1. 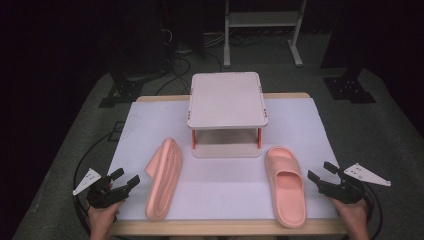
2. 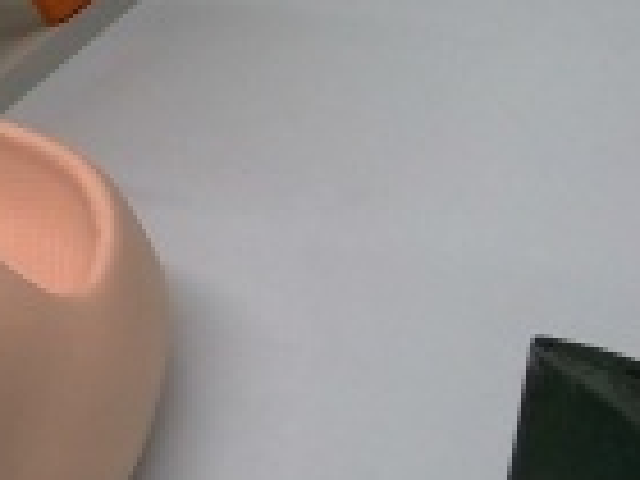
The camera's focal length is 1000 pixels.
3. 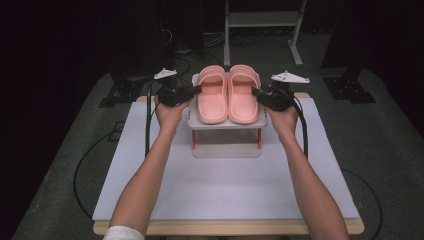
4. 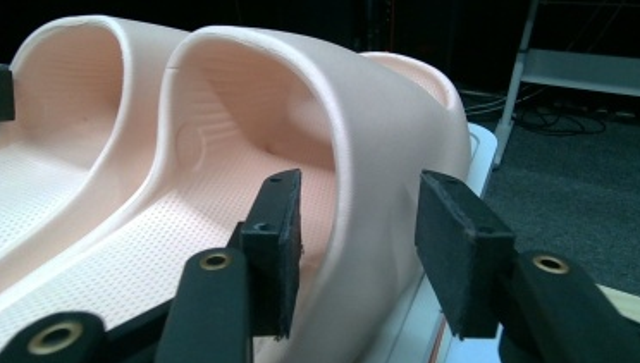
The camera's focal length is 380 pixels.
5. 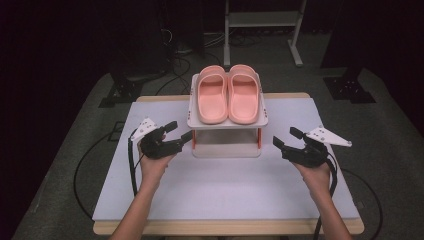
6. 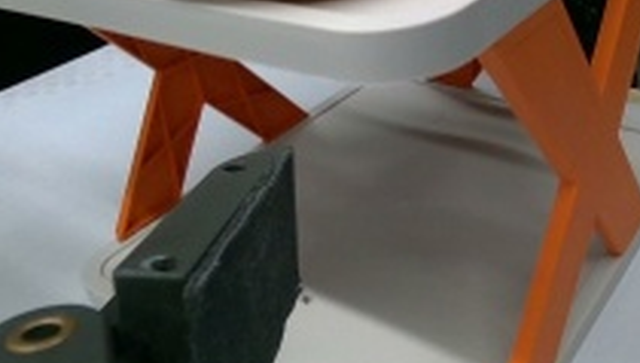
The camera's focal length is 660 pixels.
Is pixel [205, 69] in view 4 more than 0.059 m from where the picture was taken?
yes
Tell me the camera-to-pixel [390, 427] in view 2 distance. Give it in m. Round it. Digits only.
0.20
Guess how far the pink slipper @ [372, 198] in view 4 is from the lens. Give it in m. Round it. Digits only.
0.09
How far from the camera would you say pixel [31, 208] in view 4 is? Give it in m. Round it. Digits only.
0.14
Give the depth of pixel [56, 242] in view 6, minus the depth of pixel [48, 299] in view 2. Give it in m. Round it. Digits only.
0.26
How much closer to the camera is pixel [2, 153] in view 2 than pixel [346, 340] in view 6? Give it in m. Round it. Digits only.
0.09
